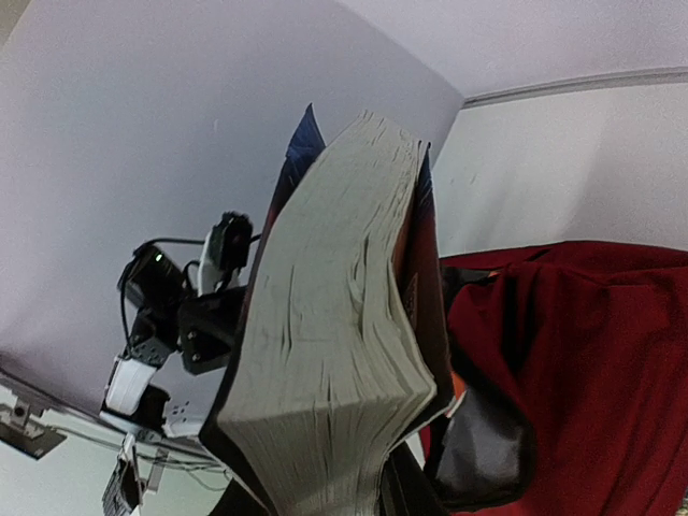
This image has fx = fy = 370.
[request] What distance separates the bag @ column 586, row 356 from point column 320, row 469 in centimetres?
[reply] Approximately 27.6 cm
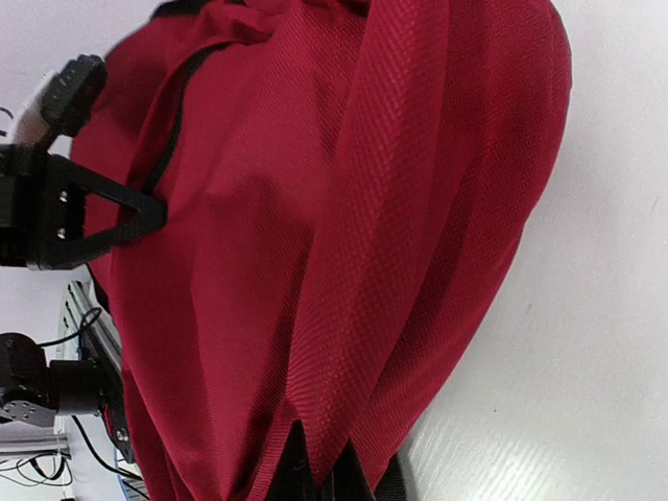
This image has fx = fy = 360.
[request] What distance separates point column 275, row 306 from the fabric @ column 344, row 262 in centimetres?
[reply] Approximately 5.7 cm
